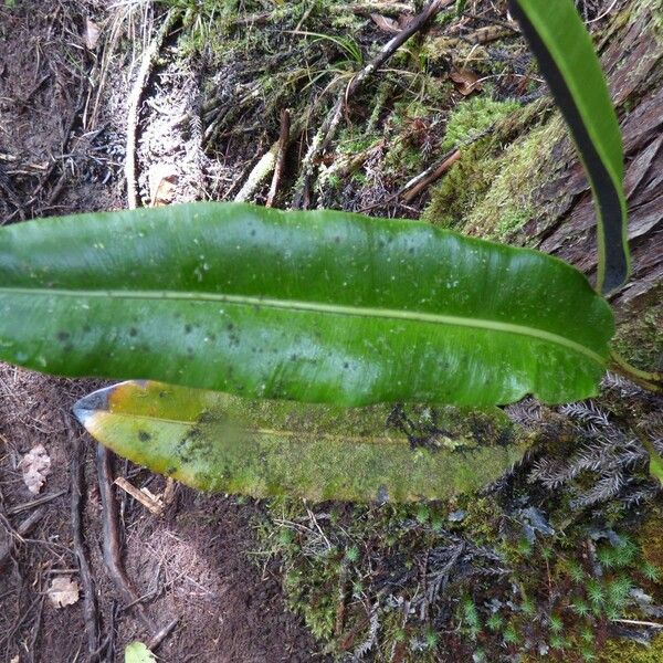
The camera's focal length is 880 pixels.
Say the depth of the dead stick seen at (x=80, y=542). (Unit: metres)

0.55 m

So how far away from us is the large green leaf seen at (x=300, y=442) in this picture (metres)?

0.43 m

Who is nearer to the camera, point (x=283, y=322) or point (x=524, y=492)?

Point (x=283, y=322)

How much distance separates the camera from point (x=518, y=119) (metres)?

0.44 m

